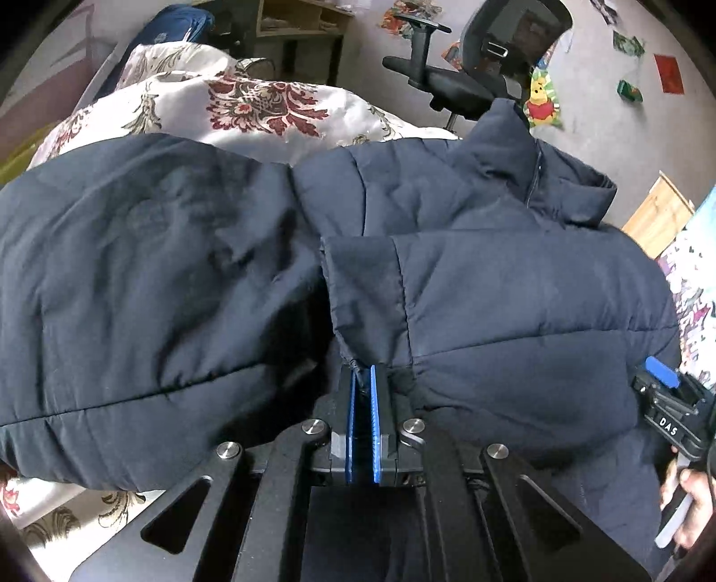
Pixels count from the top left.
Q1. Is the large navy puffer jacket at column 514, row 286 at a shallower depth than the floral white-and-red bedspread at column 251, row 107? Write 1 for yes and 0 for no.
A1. 1

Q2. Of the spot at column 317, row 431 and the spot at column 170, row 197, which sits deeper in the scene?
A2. the spot at column 170, row 197

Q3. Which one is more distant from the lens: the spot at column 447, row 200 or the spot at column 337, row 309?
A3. the spot at column 447, row 200

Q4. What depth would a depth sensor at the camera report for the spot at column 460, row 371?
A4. 11.1 centimetres

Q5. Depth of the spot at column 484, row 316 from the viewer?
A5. 11.7 centimetres

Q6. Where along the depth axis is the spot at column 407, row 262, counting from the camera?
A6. 12.8 centimetres

